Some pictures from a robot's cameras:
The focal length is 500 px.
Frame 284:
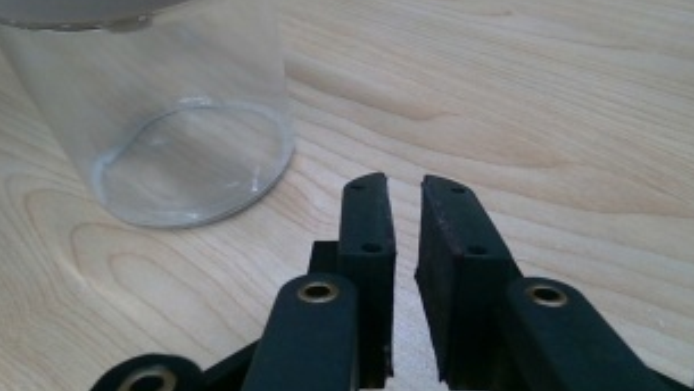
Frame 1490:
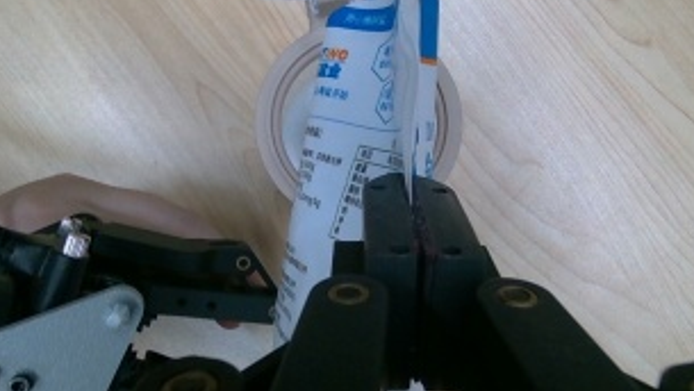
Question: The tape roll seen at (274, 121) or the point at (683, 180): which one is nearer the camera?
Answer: The tape roll seen at (274, 121) is closest.

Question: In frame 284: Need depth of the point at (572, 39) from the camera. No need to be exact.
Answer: Roughly 244 millimeters from the viewpoint.

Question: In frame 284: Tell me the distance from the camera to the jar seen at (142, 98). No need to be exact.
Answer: Around 133 millimeters.

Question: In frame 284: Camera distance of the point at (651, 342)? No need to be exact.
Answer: About 134 millimeters.

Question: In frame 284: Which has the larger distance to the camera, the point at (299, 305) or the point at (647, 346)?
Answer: the point at (647, 346)

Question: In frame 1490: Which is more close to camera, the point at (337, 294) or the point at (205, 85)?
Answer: The point at (337, 294) is nearer.

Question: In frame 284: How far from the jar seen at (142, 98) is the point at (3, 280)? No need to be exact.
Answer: roughly 81 millimeters

